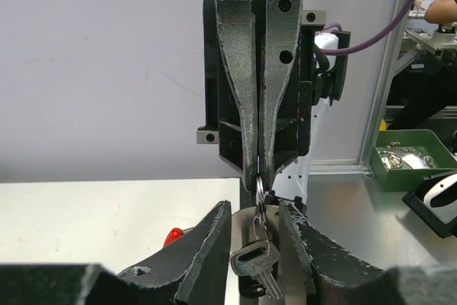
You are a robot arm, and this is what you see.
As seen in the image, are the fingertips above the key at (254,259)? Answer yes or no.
Yes

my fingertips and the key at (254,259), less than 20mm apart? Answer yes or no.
No

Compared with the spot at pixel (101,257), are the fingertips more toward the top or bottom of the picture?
Top

